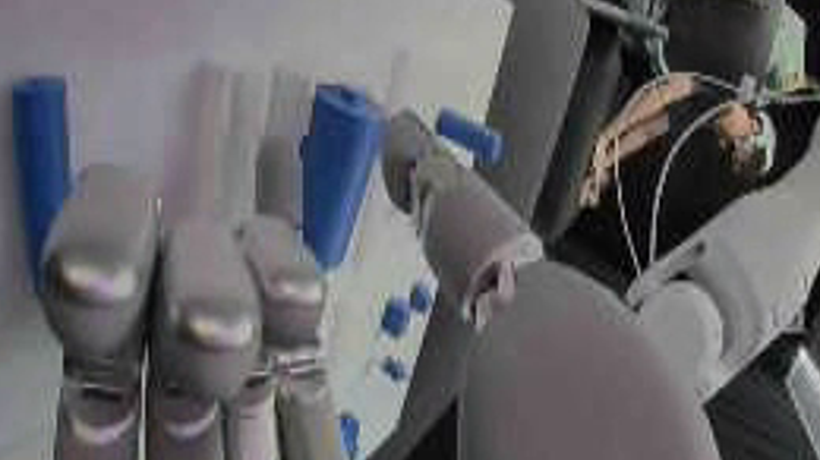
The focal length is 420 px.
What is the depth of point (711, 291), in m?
0.29
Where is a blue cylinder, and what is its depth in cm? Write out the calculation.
Position in the image: (342, 143)
Opposite edges: (303, 170), (367, 186)
Apparent size = √((367 − 303)² + (186 − 170)²) = 66 px
True size ≈ 2.5 cm
Distance from the camera = focal length × true size ÷ apparent size = 420 × 2.5 ÷ 66 = 15.9 cm
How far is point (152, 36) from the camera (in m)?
0.11
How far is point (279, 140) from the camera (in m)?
0.17
